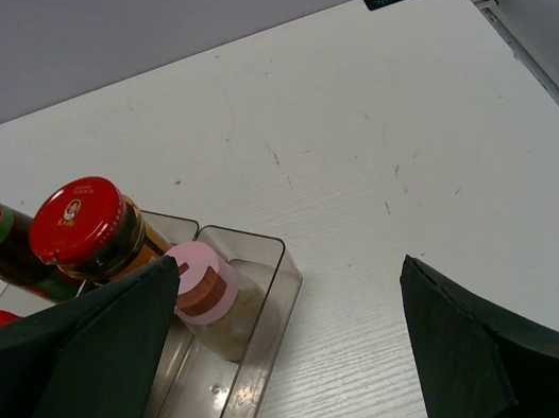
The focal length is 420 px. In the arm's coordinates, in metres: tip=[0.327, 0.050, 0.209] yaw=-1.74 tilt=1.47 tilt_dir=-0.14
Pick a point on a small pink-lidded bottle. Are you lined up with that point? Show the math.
Small pink-lidded bottle: at (219, 300)
Going straight down, the gripper lands at: (362, 383)
Gap right in the image ≈ -0.075 m
Gap up in the image ≈ 0.034 m
Image right, in the arm's axes = (cos(yaw), sin(yaw)) = (cos(-1.74), sin(-1.74)) = (-0.168, -0.986)
Image up, in the arm's axes = (-sin(yaw), cos(yaw)) = (0.986, -0.168)
Move = gap right × image right + gap up × image up = -0.075 × (-0.168, -0.986) + 0.034 × (0.986, -0.168) = (0.046, 0.068) m
New position = tip + move = (0.327, 0.050) + (0.046, 0.068) = (0.373, 0.118) m
Distance to move = √(0.046² + 0.068²) = 0.082 m
Lined up (within 0.02 m)? 0.082 ≥ 0.02, so no
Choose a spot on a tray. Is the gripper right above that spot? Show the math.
Tray: at (205, 398)
Going straight down, the gripper lands at: (362, 383)
Gap right in the image ≈ -0.125 m
Gap up in the image ≈ -0.006 m
Image right, in the arm's axes = (cos(yaw), sin(yaw)) = (cos(-1.74), sin(-1.74)) = (-0.168, -0.986)
Image up, in the arm's axes = (-sin(yaw), cos(yaw)) = (0.986, -0.168)
Move = gap right × image right + gap up × image up = -0.125 × (-0.168, -0.986) + (-0.006) × (0.986, -0.168) = (0.015, 0.124) m
New position = tip + move = (0.327, 0.050) + (0.015, 0.124) = (0.342, 0.174) m
Distance to move = √(0.015² + 0.124²) = 0.125 m
Lined up (within 0.02 m)? 0.125 ≥ 0.02, so no
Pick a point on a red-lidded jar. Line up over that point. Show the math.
Red-lidded jar: at (89, 230)
Going straight down, the gripper lands at: (362, 383)
Gap right in the image ≈ -0.148 m
Gap up in the image ≈ 0.068 m
Image right, in the arm's axes = (cos(yaw), sin(yaw)) = (cos(-1.74), sin(-1.74)) = (-0.168, -0.986)
Image up, in the arm's axes = (-sin(yaw), cos(yaw)) = (0.986, -0.168)
Move = gap right × image right + gap up × image up = -0.148 × (-0.168, -0.986) + 0.068 × (0.986, -0.168) = (0.092, 0.135) m
New position = tip + move = (0.327, 0.050) + (0.092, 0.135) = (0.419, 0.185) m
Distance to move = √(0.092² + 0.135²) = 0.163 m
Lined up to begin with (within 0.02 m)? 0.163 ≥ 0.02, so no
